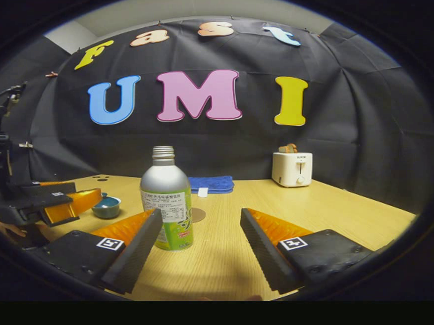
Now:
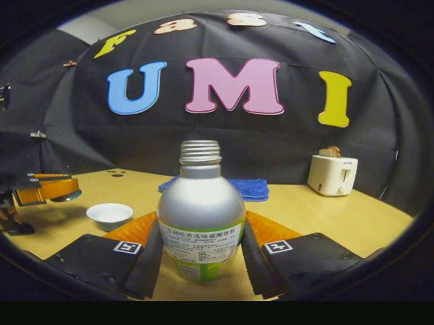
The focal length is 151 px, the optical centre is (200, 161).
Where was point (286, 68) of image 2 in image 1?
[245, 76]
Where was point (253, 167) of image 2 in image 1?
[218, 166]
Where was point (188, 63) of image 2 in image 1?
[158, 76]
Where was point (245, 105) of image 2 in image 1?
[208, 113]
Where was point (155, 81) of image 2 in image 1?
[131, 94]
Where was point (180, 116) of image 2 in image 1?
[153, 125]
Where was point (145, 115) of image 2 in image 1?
[123, 125]
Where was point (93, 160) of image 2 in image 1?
[78, 167]
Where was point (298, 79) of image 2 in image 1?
[259, 85]
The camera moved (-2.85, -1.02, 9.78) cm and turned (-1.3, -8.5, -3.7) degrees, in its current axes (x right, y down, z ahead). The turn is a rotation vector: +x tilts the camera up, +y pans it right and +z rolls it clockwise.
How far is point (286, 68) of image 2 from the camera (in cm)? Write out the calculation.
In image 1: (245, 76)
Lens distortion: too large to triangulate
Depth by eye ~ 40.9 cm
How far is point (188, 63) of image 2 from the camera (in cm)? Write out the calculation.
In image 1: (158, 76)
Lens distortion: too large to triangulate
Depth by eye ~ 49.9 cm
